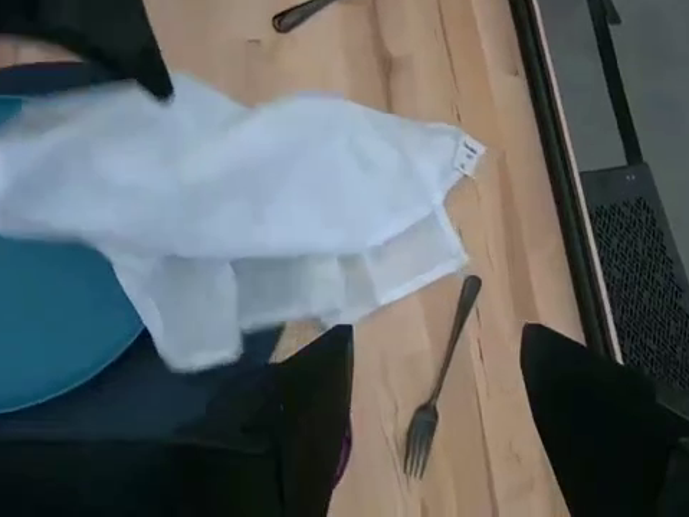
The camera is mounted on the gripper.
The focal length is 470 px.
For a robot that picked up the cloth seen at (x=261, y=213), which way would it carry it to reach the fork seen at (x=420, y=437), left or right in the frame?

Right

Advancing 590 millimetres: do the gripper fingertips stop short of the fork seen at (x=420, y=437)?

No

To reach the cloth seen at (x=261, y=213), which vertical direction in the picture must the fork seen at (x=420, y=437) travel?

Up

